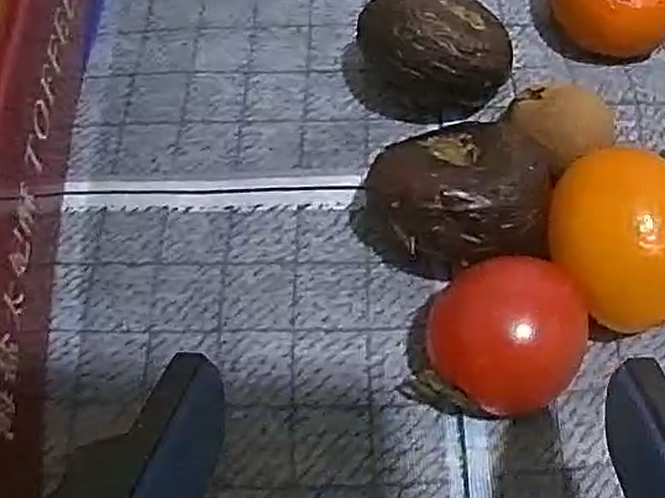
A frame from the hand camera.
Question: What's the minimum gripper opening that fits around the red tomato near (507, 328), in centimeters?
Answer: 2.9 cm

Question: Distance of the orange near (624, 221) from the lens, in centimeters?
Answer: 14.6 cm

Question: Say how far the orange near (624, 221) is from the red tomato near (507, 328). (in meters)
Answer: 0.033 m

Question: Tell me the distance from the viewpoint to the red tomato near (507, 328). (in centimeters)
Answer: 13.6 cm

